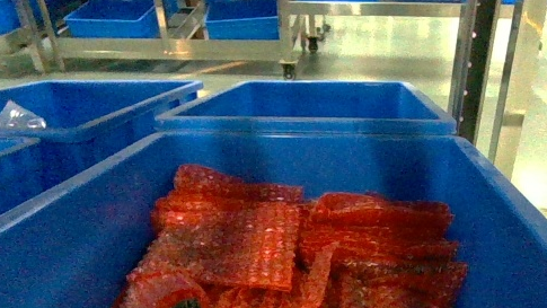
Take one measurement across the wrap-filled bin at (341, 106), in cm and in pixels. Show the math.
Physical size ≈ 35.2 cm
Opposite edges: (182, 105), (440, 108)
Apparent size = √((440 − 182)² + (108 − 105)²) = 258 px
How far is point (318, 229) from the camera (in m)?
0.432
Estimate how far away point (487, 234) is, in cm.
35.2
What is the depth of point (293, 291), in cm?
36.5
